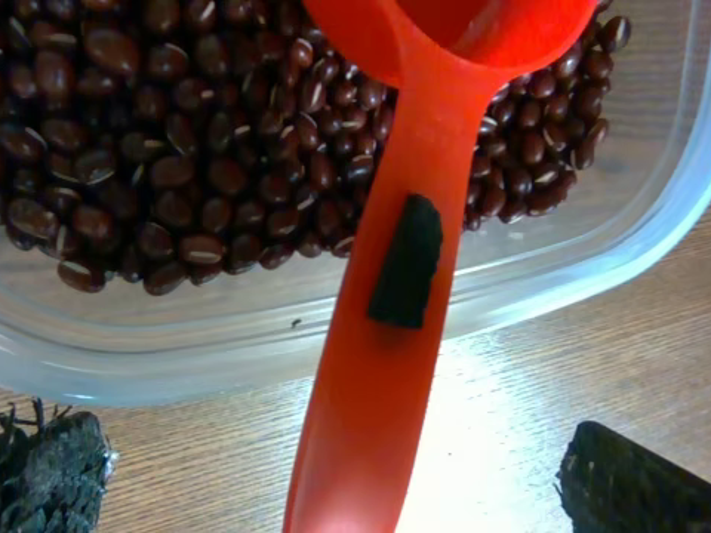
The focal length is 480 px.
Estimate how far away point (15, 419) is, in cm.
13.8
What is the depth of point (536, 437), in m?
0.21
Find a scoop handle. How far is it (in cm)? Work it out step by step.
Pixel: (376, 367)
Edge pixels: (340, 290), (445, 315)
Apparent size = √((445 - 340)² + (315 - 290)²) = 108 px
Real size ≈ 1.6 cm
Depth = focal length × real size / apparent size = 480 × 1.6 / 108 = 7.1 cm
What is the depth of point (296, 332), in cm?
8.3
